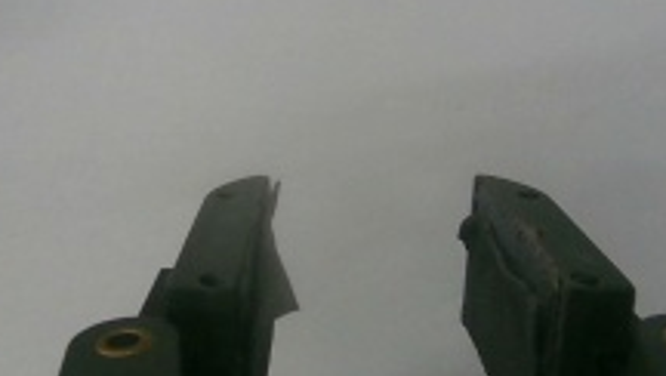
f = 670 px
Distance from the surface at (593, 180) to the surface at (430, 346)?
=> 51 millimeters.
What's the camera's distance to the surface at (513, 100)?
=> 163 millimeters.
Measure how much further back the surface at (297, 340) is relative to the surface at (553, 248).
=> 70 millimeters.
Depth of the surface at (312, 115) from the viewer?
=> 181 millimeters.
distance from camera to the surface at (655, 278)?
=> 132 millimeters.
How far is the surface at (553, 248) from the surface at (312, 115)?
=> 110 millimeters.
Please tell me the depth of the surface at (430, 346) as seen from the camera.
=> 139 millimeters.
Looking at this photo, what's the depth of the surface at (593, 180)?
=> 147 millimeters.
